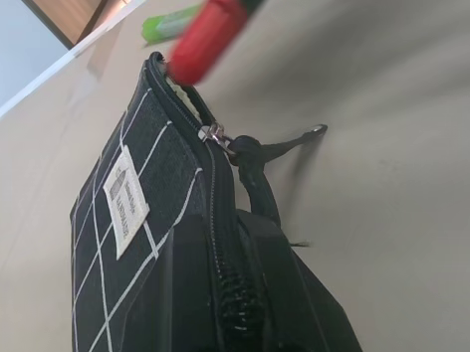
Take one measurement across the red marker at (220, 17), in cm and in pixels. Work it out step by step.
Actual size ≈ 1.5 cm
Opposite edges: (204, 5), (239, 31)
Size in pixels = √((239 − 204)² + (31 − 5)²) = 44 px
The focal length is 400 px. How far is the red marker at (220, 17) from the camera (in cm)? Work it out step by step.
Distance = focal length × actual size ÷ size in pixels = 400 × 1.5 ÷ 44 = 13.6 cm
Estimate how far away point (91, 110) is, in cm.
42.9
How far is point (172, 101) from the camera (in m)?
0.150
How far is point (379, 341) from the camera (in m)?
0.111
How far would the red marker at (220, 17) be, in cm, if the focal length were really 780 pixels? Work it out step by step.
Distance = focal length × actual size ÷ size in pixels = 780 × 1.5 ÷ 44 = 26.6 cm
